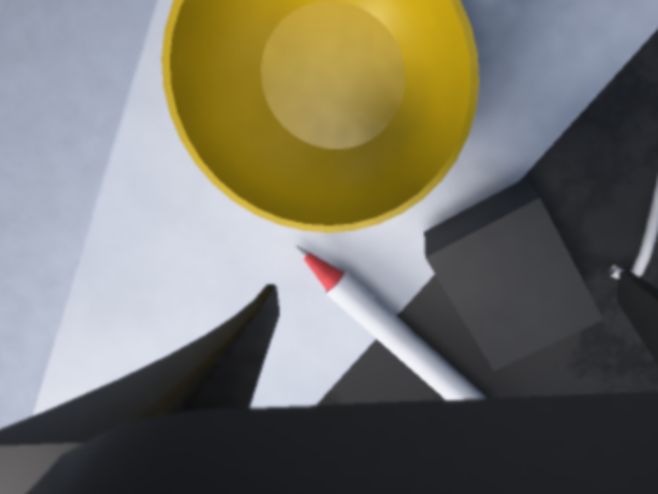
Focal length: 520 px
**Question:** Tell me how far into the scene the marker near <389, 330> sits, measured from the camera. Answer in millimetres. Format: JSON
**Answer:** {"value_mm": 249}

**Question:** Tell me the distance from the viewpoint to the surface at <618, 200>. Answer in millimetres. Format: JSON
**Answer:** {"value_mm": 221}

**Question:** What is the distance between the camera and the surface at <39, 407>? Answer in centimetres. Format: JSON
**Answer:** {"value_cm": 31}

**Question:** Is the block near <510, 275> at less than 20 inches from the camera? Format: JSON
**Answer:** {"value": true}

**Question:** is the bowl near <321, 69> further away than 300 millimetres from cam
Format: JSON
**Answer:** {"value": false}

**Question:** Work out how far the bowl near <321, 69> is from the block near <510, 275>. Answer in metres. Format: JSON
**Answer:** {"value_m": 0.12}

